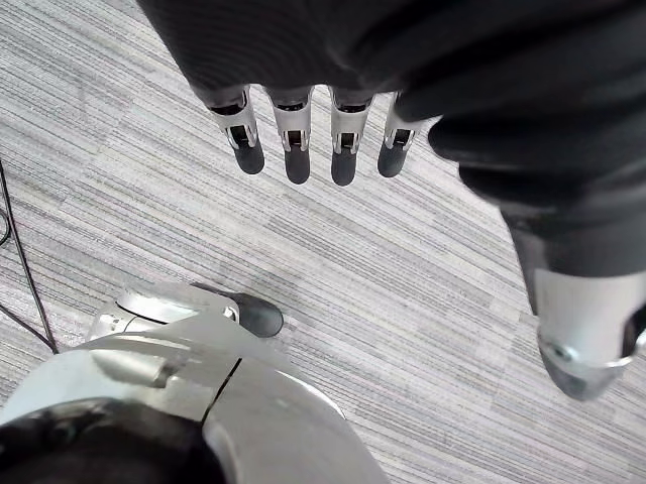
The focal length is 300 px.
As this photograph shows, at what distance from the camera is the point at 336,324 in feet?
1.921

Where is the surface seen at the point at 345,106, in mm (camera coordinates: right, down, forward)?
(6, -60, 128)

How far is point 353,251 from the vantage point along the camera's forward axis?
0.602 meters

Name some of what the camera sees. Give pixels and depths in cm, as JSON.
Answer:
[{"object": "floor", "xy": [151, 183], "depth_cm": 53.7}]

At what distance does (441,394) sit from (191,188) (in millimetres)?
618

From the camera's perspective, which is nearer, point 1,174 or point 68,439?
point 68,439

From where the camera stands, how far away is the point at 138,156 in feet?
1.760

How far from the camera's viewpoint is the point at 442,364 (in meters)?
0.615

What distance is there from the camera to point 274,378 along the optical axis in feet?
0.520

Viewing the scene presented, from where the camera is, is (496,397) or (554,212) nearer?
(554,212)

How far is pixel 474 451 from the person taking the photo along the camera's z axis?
61.2cm

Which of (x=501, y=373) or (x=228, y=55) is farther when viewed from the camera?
(x=501, y=373)

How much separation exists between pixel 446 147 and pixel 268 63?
4.8 centimetres

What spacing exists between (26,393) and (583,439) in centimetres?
90.6

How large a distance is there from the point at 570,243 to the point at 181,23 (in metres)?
0.099

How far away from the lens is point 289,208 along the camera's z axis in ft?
1.915

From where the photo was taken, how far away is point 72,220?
1.673 ft

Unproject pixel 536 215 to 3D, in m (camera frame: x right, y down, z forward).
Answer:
(0.046, -0.008, 0.069)
